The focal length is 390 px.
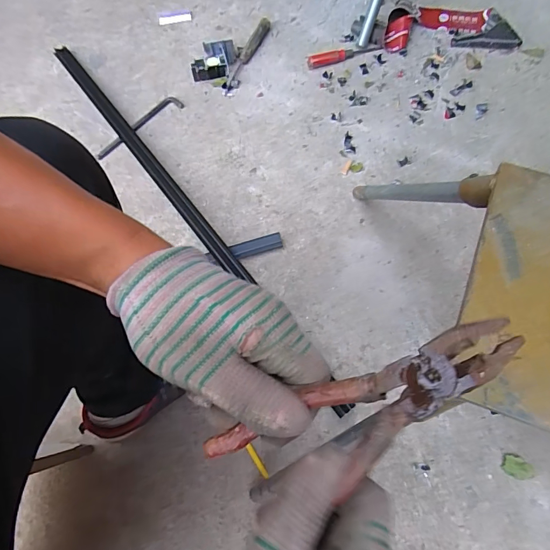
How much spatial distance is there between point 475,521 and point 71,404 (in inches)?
27.23

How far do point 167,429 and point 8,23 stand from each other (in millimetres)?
1147

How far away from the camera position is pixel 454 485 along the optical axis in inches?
23.48

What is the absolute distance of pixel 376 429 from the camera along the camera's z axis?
193 millimetres

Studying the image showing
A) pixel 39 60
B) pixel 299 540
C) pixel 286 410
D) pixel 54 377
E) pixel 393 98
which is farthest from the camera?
pixel 39 60

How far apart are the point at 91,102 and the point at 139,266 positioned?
0.895 meters

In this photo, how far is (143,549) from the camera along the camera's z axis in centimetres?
61.5

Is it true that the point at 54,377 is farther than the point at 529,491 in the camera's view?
No

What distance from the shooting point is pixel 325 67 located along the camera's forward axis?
918 mm

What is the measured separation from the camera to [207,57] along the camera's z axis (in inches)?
35.83

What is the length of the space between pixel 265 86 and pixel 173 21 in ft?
1.081

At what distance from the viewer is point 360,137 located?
84.5 cm

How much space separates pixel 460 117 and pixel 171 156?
25.06 inches

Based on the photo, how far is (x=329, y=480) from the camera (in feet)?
0.612

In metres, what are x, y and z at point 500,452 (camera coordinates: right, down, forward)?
(0.367, 0.290, 0.606)

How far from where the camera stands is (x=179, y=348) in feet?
0.654

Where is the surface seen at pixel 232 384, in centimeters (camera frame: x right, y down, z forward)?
(-2.1, 5.7, 20.2)

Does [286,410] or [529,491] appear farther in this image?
[529,491]

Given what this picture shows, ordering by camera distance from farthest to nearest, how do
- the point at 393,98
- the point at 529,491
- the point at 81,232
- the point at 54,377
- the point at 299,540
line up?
the point at 393,98, the point at 529,491, the point at 54,377, the point at 81,232, the point at 299,540

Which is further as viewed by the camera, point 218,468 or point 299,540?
point 218,468

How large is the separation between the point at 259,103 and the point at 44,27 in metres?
0.630

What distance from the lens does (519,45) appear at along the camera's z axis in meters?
0.883

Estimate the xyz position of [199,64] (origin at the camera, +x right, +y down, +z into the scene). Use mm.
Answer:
(-168, -470, 909)
